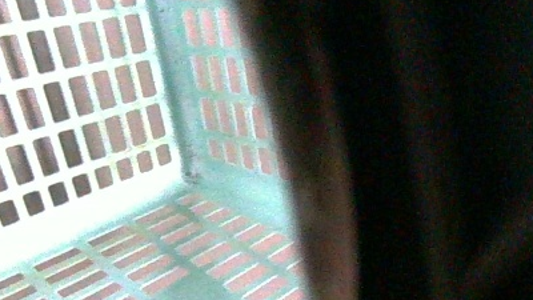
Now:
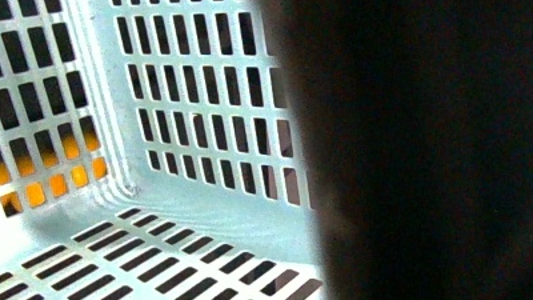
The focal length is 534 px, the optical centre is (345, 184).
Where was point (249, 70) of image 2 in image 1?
out of view
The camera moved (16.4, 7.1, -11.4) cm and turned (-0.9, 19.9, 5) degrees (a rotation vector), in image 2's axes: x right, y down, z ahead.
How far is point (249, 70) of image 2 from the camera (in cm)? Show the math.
Match in image 1: out of view, so can't triangulate
Estimated depth: about 28.1 cm
